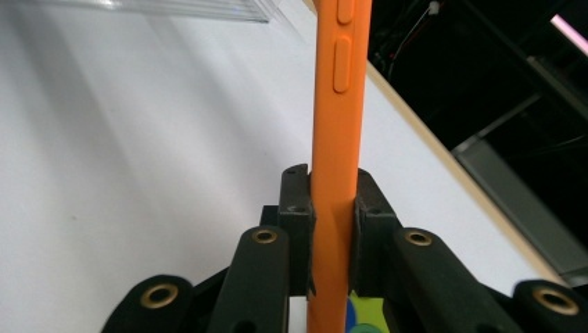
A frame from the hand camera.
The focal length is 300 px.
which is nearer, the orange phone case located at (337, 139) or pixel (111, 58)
orange phone case located at (337, 139)
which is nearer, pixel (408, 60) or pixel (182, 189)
pixel (182, 189)
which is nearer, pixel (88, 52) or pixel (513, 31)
pixel (88, 52)
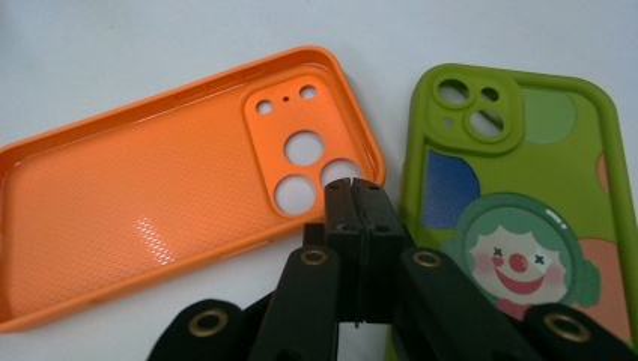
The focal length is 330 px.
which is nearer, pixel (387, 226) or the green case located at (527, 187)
pixel (387, 226)
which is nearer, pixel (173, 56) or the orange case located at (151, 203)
orange case located at (151, 203)
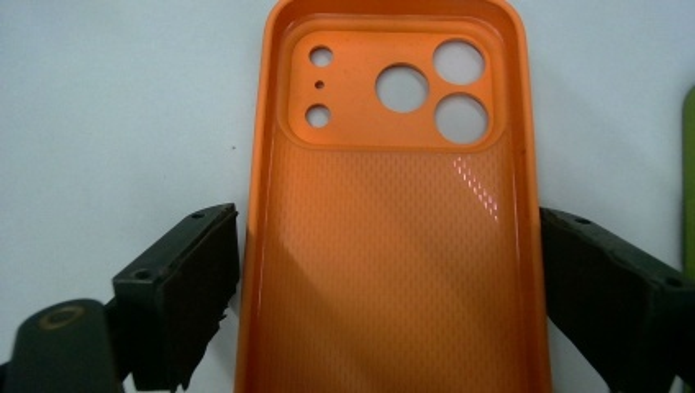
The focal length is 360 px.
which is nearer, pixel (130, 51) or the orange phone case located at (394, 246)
orange phone case located at (394, 246)
